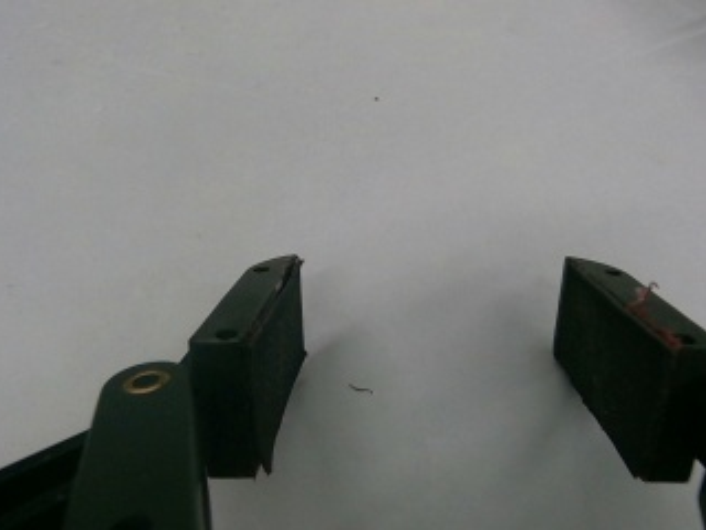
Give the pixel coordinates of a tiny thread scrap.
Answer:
[358,389]

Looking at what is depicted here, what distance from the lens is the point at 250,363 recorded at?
0.068 meters

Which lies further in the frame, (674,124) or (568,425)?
(674,124)

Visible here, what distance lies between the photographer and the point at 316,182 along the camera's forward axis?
13.9 cm

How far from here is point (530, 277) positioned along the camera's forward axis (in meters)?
0.115

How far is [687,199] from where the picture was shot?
0.121m

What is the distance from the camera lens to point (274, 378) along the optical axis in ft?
0.256

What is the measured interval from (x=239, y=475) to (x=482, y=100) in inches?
5.03

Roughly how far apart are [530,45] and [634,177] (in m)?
0.064

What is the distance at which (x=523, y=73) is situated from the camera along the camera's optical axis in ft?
0.504

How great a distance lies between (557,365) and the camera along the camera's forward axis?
103 mm

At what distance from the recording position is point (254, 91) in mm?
163

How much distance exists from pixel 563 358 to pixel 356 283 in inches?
2.01

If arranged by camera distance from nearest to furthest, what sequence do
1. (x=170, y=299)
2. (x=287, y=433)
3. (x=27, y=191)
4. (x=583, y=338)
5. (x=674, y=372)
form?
(x=674, y=372) → (x=583, y=338) → (x=287, y=433) → (x=170, y=299) → (x=27, y=191)

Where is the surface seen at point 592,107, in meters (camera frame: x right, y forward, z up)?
(0.074, 0.142, 0.049)

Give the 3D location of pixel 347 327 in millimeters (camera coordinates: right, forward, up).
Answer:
(-1, 114, -15)

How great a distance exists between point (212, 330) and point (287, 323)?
1.8cm

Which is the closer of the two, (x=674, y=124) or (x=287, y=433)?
(x=287, y=433)
